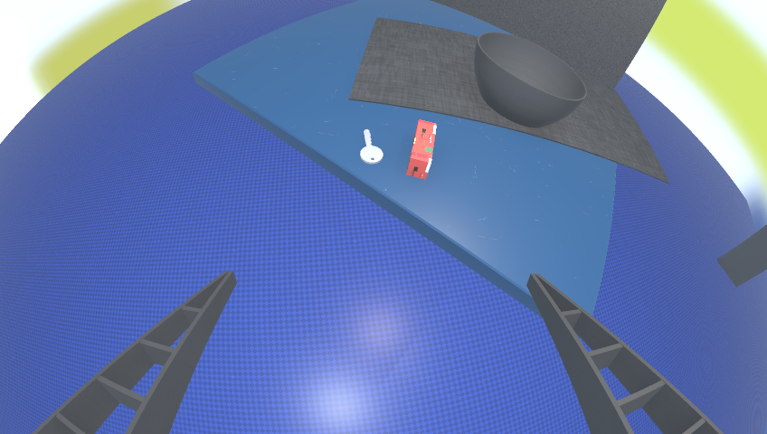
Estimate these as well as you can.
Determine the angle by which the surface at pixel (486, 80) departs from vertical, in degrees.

Roughly 17 degrees

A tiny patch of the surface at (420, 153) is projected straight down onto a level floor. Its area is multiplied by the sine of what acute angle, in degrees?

Roughly 90 degrees

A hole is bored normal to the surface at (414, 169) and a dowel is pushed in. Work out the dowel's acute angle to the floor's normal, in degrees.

Roughly 90 degrees

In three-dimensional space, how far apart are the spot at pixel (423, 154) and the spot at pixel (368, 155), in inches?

Roughly 3 inches

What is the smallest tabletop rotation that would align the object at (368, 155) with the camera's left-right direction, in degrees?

Roughly 89 degrees

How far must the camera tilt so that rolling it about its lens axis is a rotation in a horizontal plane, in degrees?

Roughly 31 degrees

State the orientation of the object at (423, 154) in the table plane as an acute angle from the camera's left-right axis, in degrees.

Roughly 78 degrees

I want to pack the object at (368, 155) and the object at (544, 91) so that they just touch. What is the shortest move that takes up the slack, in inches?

Roughly 8 inches

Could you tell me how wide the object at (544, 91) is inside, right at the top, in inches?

Roughly 8 inches

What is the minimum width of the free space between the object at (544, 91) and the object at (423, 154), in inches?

Roughly 5 inches

